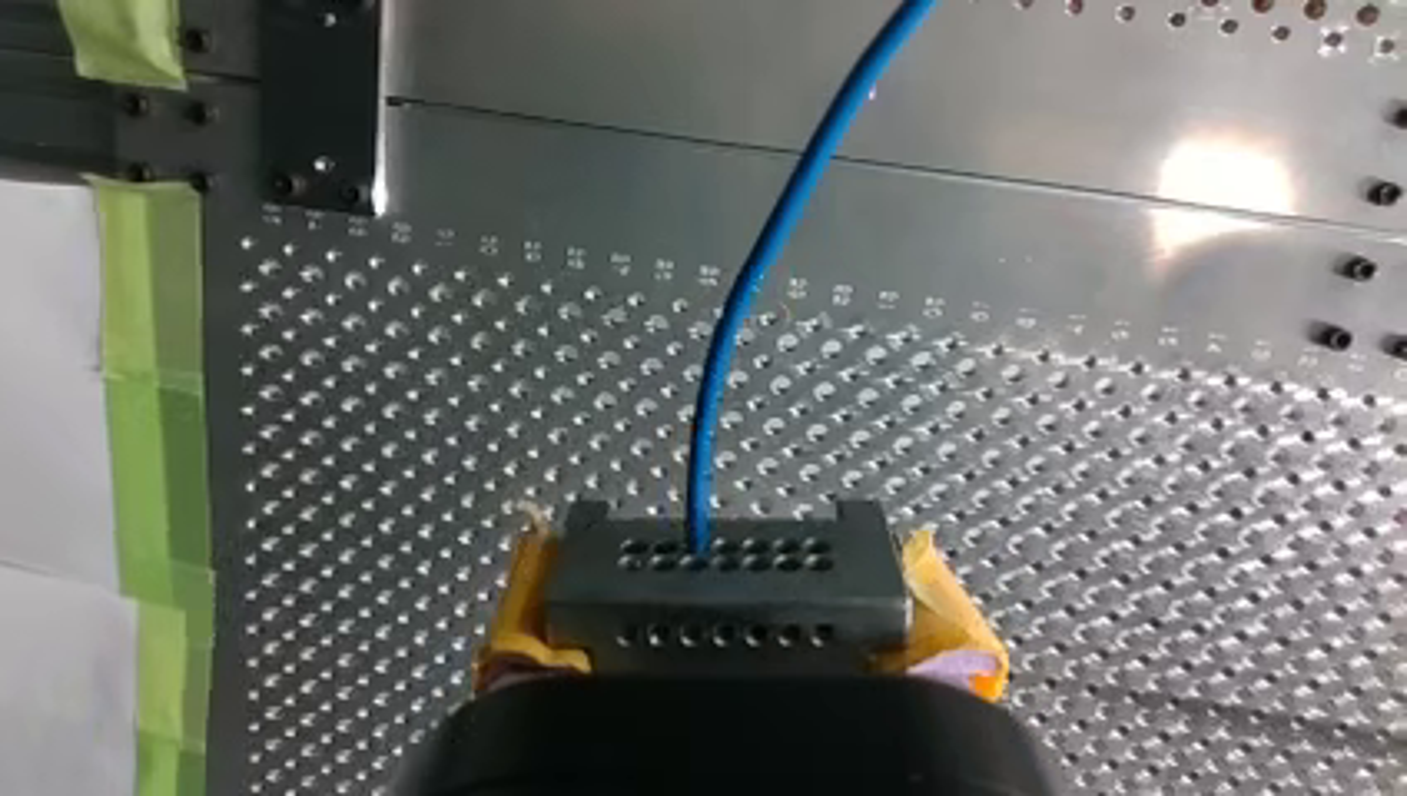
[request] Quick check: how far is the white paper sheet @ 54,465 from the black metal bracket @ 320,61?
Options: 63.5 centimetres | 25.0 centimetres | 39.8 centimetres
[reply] 25.0 centimetres
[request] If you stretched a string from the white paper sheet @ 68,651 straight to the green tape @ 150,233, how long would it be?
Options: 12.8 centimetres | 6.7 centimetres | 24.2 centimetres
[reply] 24.2 centimetres
